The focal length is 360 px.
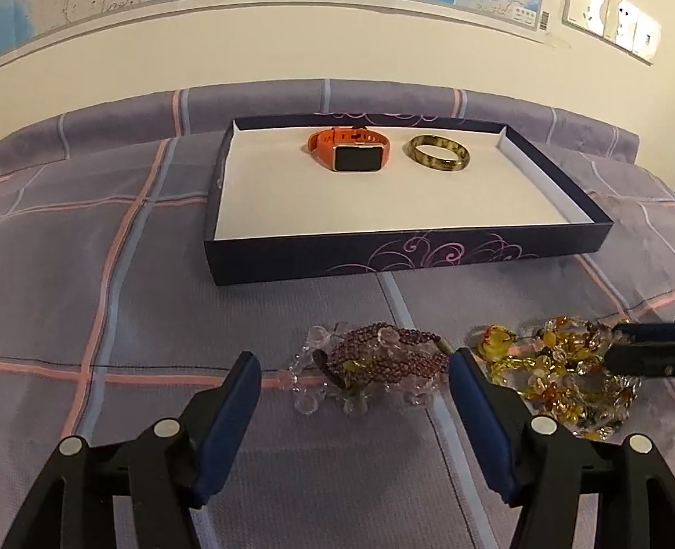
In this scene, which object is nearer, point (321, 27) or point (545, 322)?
point (545, 322)

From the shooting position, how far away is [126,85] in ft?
1.071

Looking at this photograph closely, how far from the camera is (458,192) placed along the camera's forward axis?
0.283 m

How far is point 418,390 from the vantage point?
151 mm

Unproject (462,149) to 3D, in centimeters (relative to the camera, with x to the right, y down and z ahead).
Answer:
(12.5, -12.5, 32.7)

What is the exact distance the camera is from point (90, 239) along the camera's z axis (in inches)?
8.27

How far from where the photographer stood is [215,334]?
172 millimetres

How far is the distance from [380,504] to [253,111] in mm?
381

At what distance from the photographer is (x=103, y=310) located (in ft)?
0.566

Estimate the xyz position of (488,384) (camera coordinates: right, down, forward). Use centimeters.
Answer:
(4.3, 3.2, 9.2)

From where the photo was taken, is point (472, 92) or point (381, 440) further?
point (472, 92)

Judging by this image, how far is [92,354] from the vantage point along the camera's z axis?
0.153 m

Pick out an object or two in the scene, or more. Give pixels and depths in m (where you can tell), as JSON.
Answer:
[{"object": "plaid purple bedspread", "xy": [60, 326], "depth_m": 0.160}, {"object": "gold bangle", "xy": [438, 153]}, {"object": "orange smartwatch", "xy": [353, 151], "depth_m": 0.280}, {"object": "dark box tray", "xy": [402, 255], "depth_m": 0.204}]

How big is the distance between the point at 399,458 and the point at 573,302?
159 millimetres

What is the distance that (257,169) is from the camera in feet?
0.938

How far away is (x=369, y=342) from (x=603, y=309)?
17.6 cm

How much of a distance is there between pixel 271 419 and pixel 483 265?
16.2 centimetres
